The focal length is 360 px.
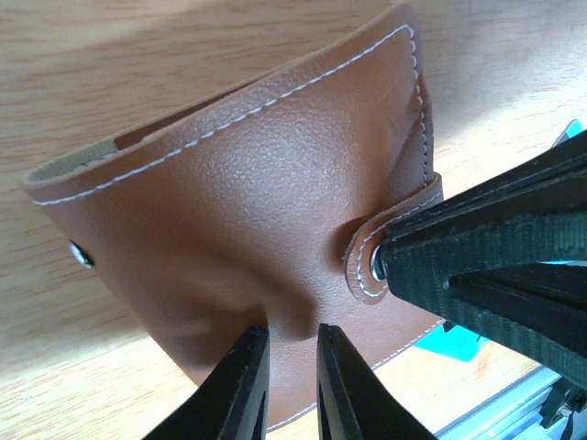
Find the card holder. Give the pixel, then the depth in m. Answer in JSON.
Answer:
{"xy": [258, 211], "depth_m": 0.075}

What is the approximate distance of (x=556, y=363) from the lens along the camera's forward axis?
0.226ft

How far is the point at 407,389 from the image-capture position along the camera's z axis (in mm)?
184

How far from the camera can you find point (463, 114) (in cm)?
10.8

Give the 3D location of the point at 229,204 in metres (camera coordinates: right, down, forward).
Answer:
(-0.012, -0.002, 0.071)

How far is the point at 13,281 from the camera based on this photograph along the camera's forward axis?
0.236 feet

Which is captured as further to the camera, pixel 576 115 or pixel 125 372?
pixel 576 115

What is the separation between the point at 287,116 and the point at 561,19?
10.1 cm

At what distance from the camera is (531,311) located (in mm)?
73

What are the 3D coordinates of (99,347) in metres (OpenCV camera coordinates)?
(-0.048, 0.032, 0.088)

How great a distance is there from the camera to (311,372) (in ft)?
0.359

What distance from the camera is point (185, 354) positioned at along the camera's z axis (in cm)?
8.8

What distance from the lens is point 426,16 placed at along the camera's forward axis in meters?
0.086

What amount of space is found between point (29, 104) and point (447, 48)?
0.095m

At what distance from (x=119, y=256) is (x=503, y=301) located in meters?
0.079

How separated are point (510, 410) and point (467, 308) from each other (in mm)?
293

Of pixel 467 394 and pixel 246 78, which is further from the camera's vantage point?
pixel 467 394

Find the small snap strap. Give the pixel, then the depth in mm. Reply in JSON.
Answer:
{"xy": [367, 261], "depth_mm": 91}
